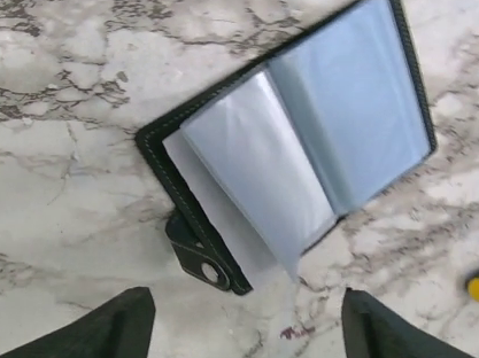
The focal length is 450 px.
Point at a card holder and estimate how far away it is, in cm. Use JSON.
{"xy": [202, 134], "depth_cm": 20.8}
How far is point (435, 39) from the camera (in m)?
0.264
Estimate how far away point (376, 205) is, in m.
0.283
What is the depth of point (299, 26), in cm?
22.5
